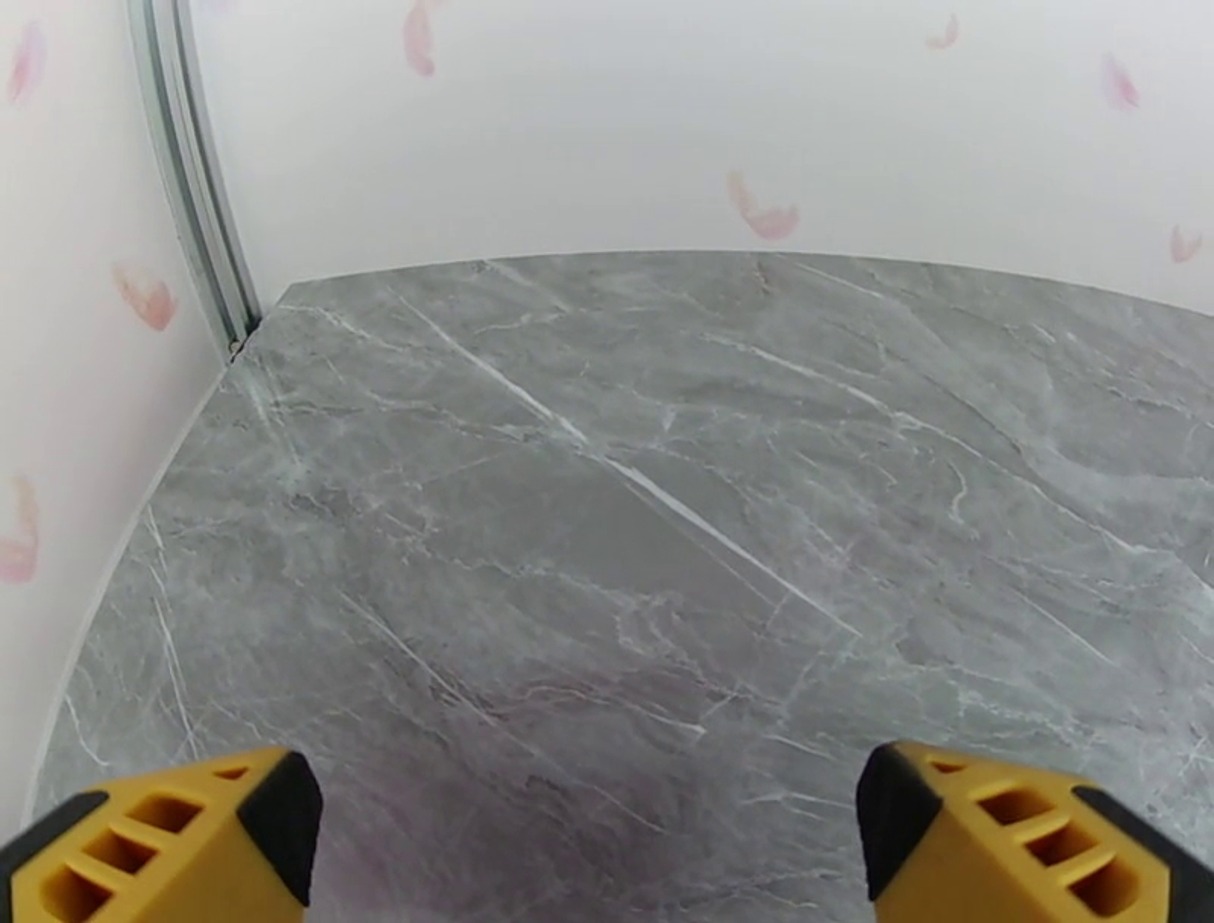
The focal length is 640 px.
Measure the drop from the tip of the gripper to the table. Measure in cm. Approximately 9.3 cm.
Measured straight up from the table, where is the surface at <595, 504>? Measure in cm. Approximately 0.0 cm.
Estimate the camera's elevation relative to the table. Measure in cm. Approximately 19.1 cm.
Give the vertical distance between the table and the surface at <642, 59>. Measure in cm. Approximately 14.2 cm.
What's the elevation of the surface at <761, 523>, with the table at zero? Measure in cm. Approximately 0.0 cm.
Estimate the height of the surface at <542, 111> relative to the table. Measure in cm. Approximately 10.8 cm.
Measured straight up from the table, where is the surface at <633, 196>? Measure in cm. Approximately 4.3 cm.
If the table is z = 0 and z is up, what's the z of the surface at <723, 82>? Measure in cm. Approximately 12.6 cm.
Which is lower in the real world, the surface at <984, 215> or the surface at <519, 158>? The surface at <984, 215>.
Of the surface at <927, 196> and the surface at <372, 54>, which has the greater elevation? The surface at <372, 54>.
